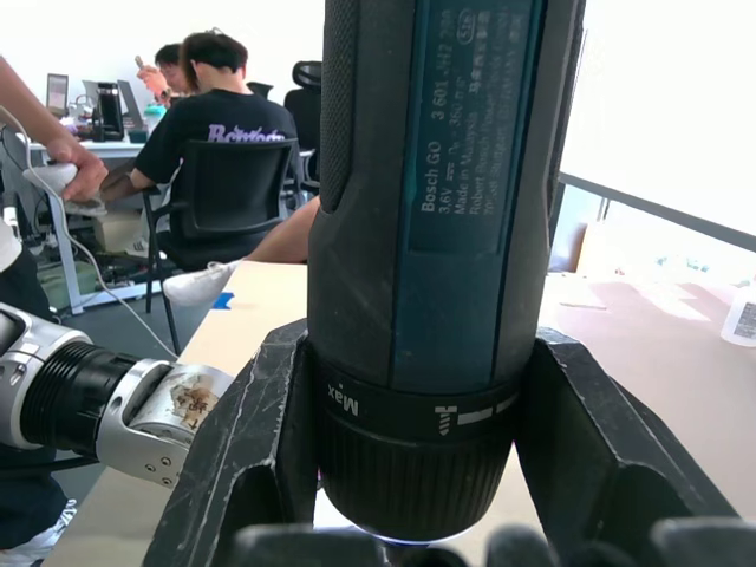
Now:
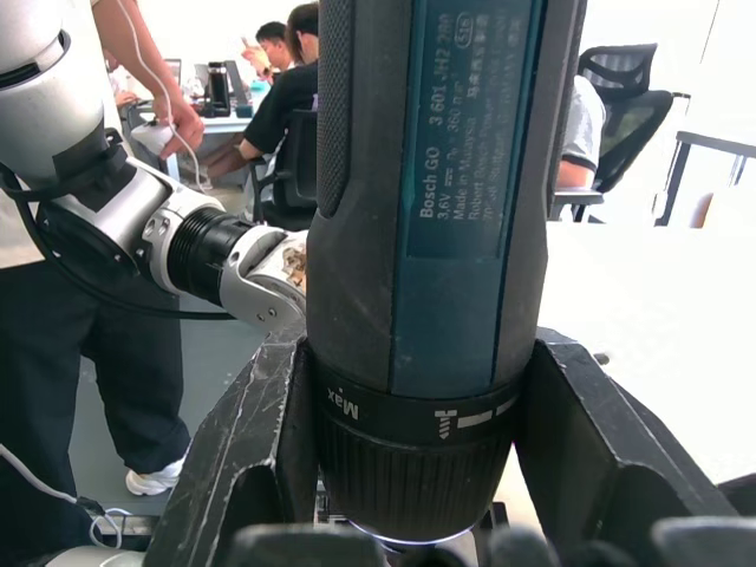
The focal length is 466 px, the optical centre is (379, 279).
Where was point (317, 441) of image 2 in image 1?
on the gripper
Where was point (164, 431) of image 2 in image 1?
[32, 498]
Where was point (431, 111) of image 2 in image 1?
moved
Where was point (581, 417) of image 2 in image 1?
on the gripper
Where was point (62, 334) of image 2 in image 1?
out of view
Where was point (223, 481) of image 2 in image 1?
on the gripper
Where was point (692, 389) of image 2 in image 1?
hidden
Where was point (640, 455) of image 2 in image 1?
on the gripper
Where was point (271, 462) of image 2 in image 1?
on the gripper
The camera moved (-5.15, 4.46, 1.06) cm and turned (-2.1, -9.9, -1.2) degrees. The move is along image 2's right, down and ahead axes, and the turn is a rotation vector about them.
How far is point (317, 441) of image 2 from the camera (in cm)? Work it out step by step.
Match in image 1: it moves with the camera, so can't triangulate
Depth by eye ≈ 8.5 cm
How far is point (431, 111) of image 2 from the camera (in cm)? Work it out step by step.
Match in image 1: it moved, so can't triangulate
Depth by eye ≈ 5.7 cm
